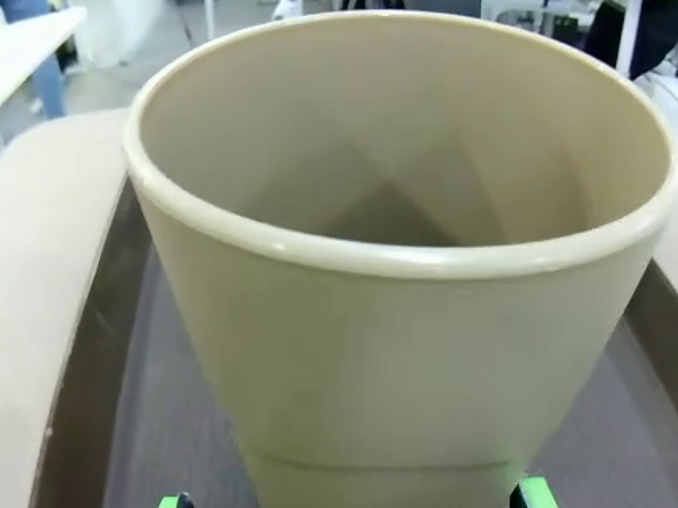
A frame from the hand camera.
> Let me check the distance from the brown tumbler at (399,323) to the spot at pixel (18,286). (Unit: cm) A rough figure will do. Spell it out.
thirty-one centimetres
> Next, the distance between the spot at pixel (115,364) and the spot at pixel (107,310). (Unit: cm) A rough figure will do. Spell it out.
three centimetres
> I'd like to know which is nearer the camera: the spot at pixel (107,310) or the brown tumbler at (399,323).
the brown tumbler at (399,323)
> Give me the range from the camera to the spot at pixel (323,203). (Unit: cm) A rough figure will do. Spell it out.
thirteen centimetres
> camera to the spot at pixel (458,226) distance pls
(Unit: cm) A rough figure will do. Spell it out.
thirteen centimetres
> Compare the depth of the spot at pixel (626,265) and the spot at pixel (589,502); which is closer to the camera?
the spot at pixel (626,265)
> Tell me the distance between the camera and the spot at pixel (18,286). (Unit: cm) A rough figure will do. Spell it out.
thirty centimetres
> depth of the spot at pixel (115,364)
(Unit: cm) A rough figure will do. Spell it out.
twenty-five centimetres
